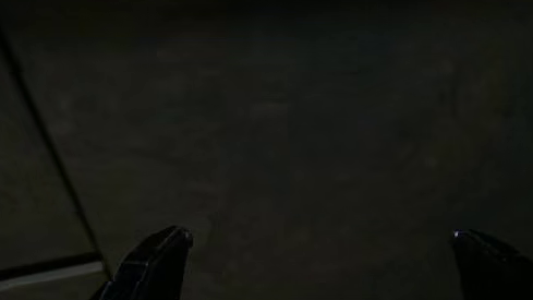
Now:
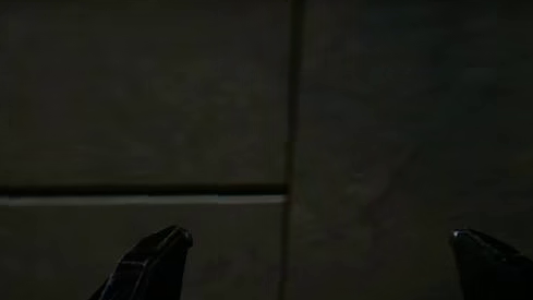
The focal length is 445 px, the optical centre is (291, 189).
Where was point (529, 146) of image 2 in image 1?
[359, 165]
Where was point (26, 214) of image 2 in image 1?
out of view
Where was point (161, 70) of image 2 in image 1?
out of view
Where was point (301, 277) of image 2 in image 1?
out of view
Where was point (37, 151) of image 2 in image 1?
out of view
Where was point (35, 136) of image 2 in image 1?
out of view
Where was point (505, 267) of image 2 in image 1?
on the gripper
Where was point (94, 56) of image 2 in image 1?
out of view
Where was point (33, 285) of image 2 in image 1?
out of view
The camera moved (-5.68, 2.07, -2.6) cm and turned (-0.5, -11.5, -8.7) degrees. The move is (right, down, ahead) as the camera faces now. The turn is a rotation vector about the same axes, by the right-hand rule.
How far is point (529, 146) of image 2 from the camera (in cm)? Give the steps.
In image 1: (359, 165)
Lens distortion: small
Corrected for the turn = (359, 165) rotated by (0.5, 11.5, 8.7) degrees = (458, 178)
Shift in x = 458 − 529 = -71 px
Pixels from centre = 458 − 291 = 167 px
Depth = (focal length × move right − pixels from centre × move ahead) / shift = (445 × (-5.68) − 167 × (-2.6)) / (-71) = (-2527.6 − (-434.2)) / (-71) = -2093.4 / (-71) = 29.5 cm
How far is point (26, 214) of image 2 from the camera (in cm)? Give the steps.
In image 1: out of view, so can't triangulate
Estimated depth ≈ 31.4 cm
